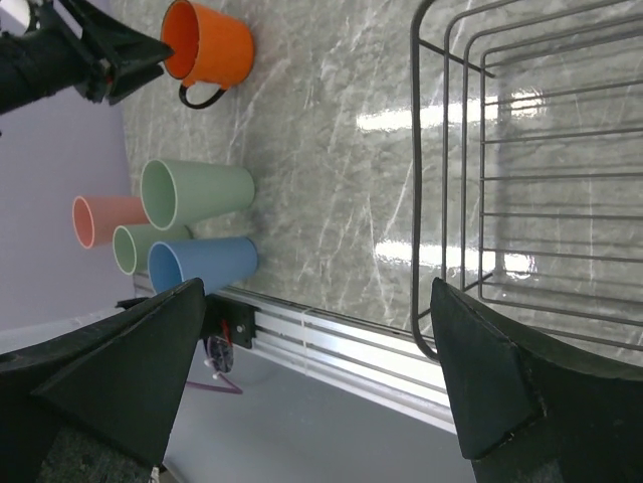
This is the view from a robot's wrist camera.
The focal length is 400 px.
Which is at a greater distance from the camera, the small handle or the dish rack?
The small handle, it's more distant.

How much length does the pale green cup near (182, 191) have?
Around 5.6 in long.

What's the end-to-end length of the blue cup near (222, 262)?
About 5.7 in, I think.

